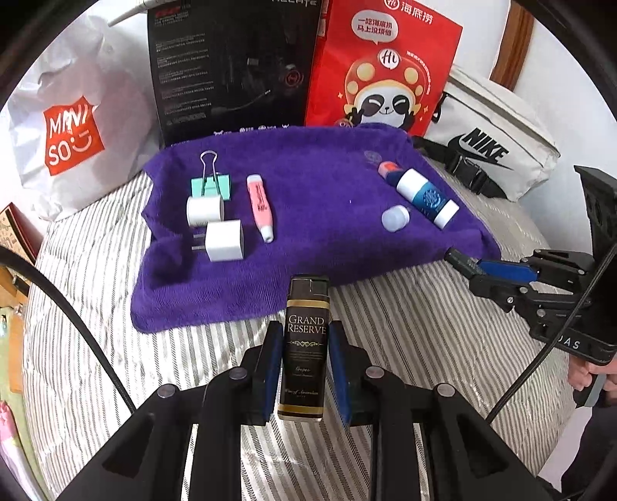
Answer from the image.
Q: does the gold-labelled lighter at pixel (305, 338) sit further than 9 cm away from the lens
Write 1 for yes and 0 for no.
A: 1
Q: From the camera, how far is the striped bed at pixel (423, 338)?
A: ~17.9 cm
Q: Could you check which is nearer to the camera, the surface at (377, 203) or the surface at (498, 293)?
A: The surface at (498, 293)
Q: Quick sanity check: the surface at (491, 221) more than 18 cm out from the camera? Write 1 for yes and 0 for no.
A: 1
